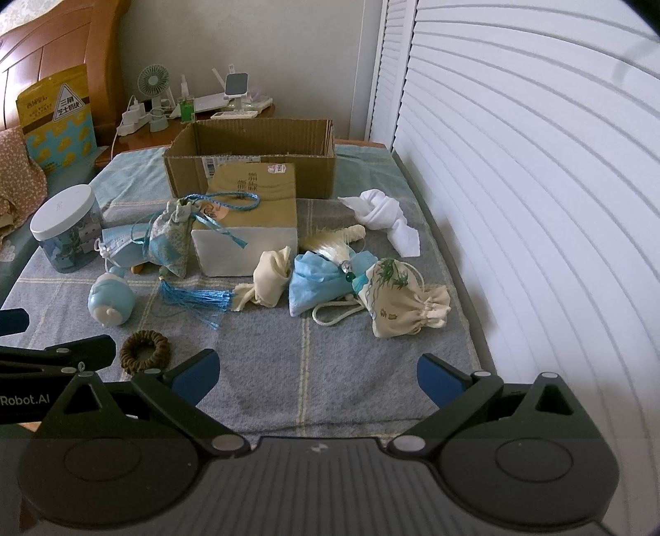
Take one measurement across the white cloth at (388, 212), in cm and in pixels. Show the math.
Real size ≈ 4.1 cm
Opposite edges: (375, 230), (398, 201)
Apparent size = √((398 - 375)² + (230 - 201)²) = 37 px
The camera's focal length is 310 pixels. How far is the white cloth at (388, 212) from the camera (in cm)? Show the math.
Distance from the camera = focal length × real size / apparent size = 310 × 4.1 / 37 = 34.4 cm
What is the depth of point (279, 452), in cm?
5.3
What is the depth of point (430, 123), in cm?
39.0
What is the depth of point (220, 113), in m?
0.76
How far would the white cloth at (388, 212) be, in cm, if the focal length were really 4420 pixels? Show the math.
Distance from the camera = focal length × real size / apparent size = 4420 × 4.1 / 37 = 489.8 cm
